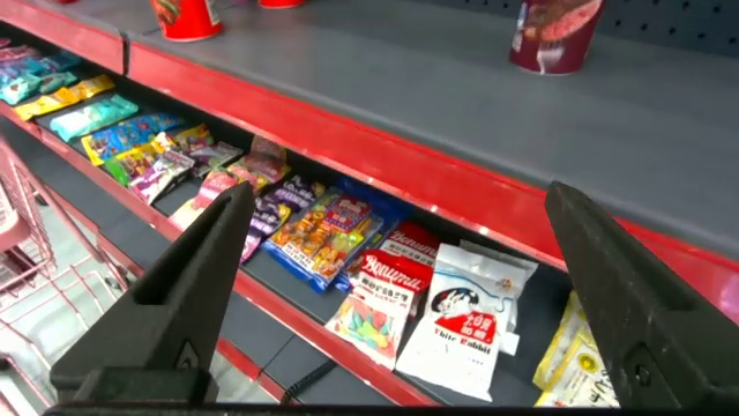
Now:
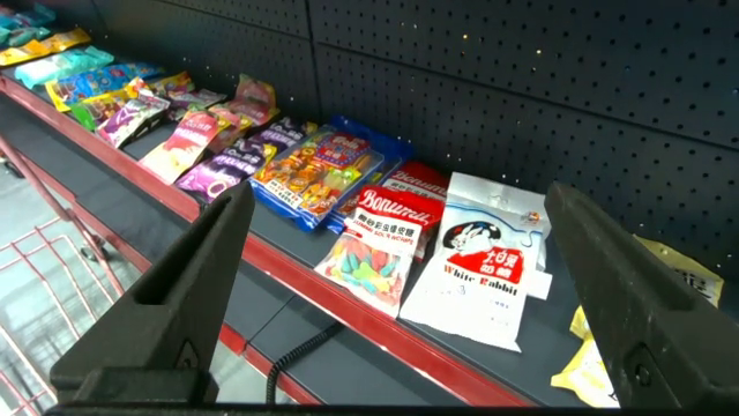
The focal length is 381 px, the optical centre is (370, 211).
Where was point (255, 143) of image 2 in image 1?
[271, 203]
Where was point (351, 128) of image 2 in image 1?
[354, 191]
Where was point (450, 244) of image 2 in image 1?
[437, 308]
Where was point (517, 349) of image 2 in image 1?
[489, 399]
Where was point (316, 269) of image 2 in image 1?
[327, 326]
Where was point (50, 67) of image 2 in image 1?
[83, 120]
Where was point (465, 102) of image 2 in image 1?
hidden
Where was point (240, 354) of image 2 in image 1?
[255, 379]
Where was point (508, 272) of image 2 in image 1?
[483, 334]
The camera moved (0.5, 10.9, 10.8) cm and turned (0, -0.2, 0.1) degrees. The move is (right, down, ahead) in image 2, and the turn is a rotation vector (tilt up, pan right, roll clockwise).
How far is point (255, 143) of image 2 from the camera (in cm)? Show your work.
In image 1: (271, 203)
Lens distortion: small
With the camera's turn undone = (271, 203) rotated by (0, 0.2, -0.1) degrees = (272, 203)
Disparity in y = 203 − 143 = 60 px
Pixels from centre = 203 − 211 = -8 px
Depth = (focal length × move down − pixels from centre × move ahead) ÷ disparity = (381 × 10.9 − (-8) × 10.8) ÷ 60 = (4152.9 − (-86.4)) ÷ 60 = 4239.3 ÷ 60 = 70.7 cm
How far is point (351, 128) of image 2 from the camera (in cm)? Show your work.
In image 1: (354, 191)
Lens distortion: small
With the camera's turn undone = (354, 191) rotated by (0, 0.2, -0.1) degrees = (355, 191)
Disparity in y = 191 − 128 = 63 px
Pixels from centre = 191 − 211 = -20 px
Depth = (focal length × move down − pixels from centre × move ahead) ÷ disparity = (381 × 10.9 − (-20) × 10.8) ÷ 63 = (4152.9 − (-216)) ÷ 63 = 4368.9 ÷ 63 = 69.3 cm
